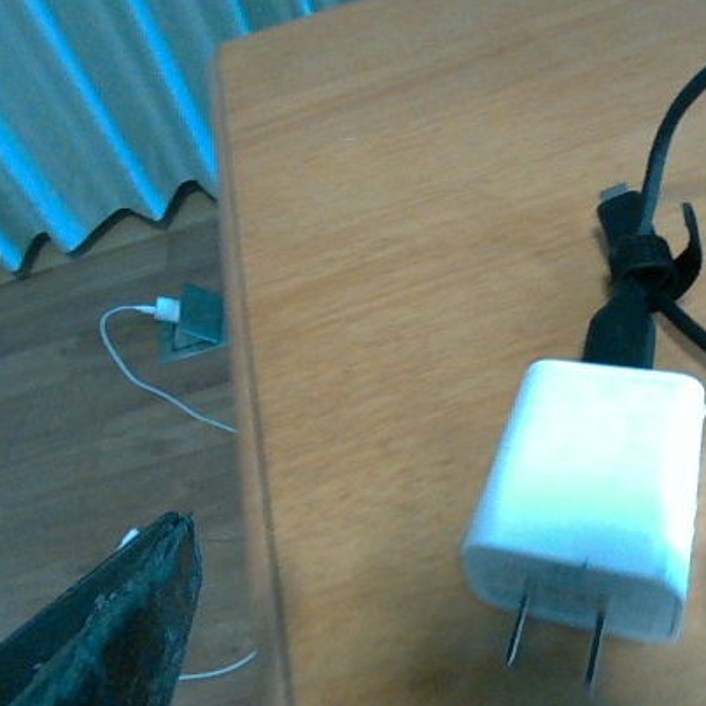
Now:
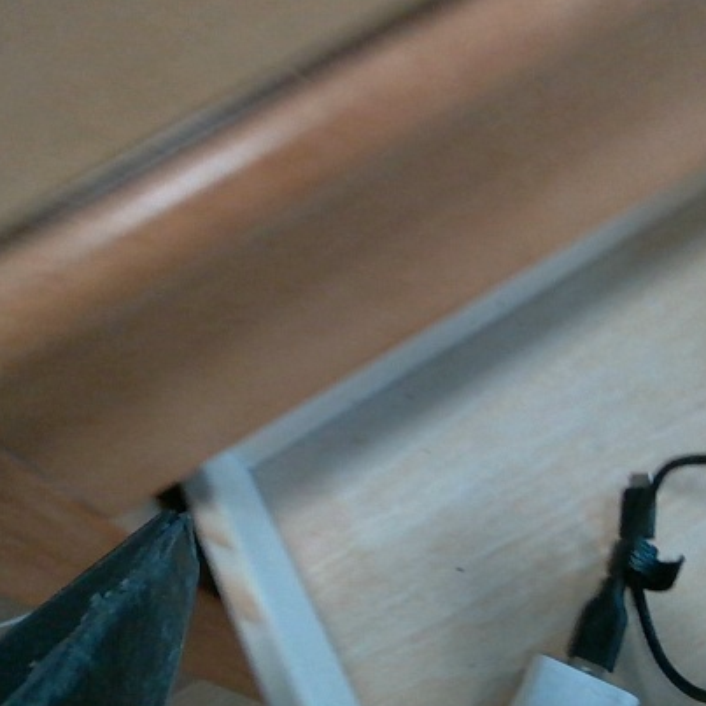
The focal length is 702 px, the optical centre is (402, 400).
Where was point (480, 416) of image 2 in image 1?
out of view
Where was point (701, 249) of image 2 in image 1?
out of view
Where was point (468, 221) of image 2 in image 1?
out of view
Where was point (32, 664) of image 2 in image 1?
on the gripper
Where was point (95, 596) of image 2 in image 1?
on the gripper
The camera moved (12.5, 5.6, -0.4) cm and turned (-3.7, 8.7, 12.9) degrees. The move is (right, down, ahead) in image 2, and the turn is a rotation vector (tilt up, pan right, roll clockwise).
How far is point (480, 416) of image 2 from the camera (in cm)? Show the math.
In image 1: out of view, so can't triangulate
Depth ≈ 33.3 cm
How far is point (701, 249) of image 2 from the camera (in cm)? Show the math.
In image 1: out of view, so can't triangulate
Depth ≈ 36.1 cm
